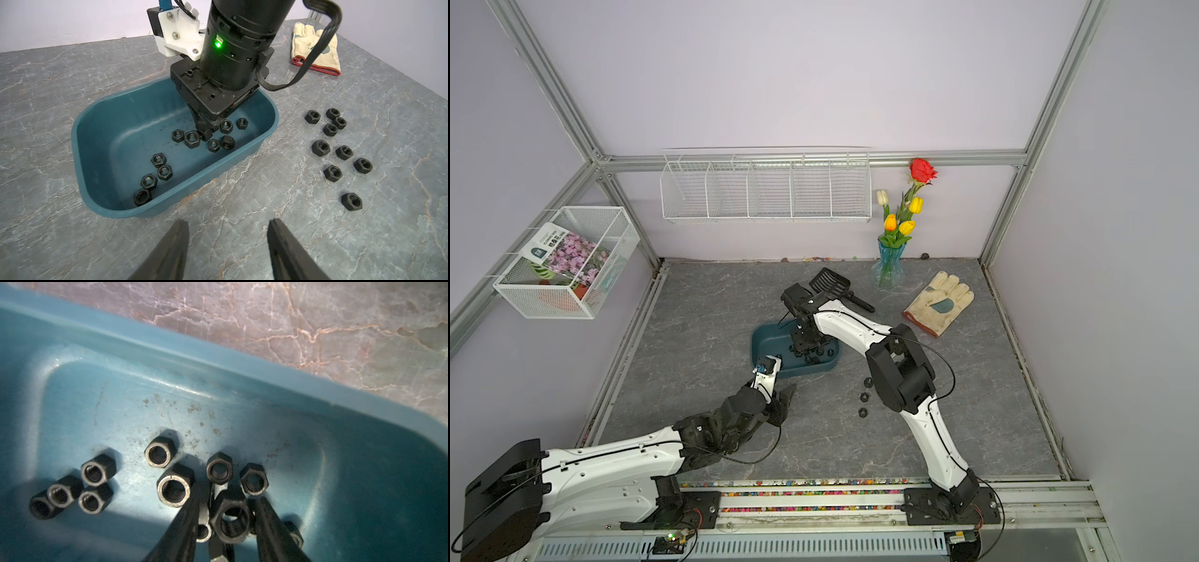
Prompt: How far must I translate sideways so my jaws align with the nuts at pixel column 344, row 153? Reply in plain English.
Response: The sideways correction needed to align the end effector with the nuts at pixel column 344, row 153 is 19.9 centimeters right.

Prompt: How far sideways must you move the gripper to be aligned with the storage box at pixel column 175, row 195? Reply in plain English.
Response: The side-to-side move that centers the gripper on the storage box at pixel column 175, row 195 is 5.2 centimeters left.

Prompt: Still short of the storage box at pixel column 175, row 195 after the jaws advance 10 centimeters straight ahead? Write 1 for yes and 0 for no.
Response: 0

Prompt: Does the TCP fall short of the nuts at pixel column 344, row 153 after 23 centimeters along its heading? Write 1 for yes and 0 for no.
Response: 0

